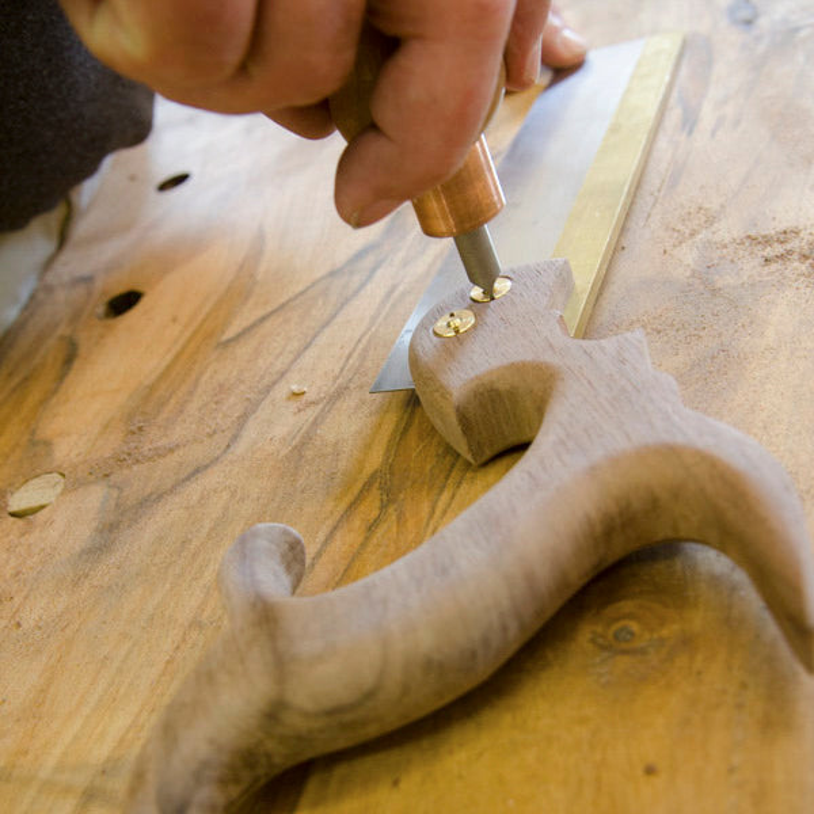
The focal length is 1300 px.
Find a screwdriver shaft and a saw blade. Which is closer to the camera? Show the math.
Screwdriver shaft: pixel (479, 258), depth ≈ 34.9 cm
Saw blade: pixel (566, 178), depth ≈ 43.0 cm
Depths: 34.9 < 43.0
Closer: screwdriver shaft
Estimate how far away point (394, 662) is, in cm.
26.5
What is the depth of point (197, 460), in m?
0.374
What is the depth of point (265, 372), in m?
0.402
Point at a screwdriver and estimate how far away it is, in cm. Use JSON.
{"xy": [449, 197], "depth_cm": 33.5}
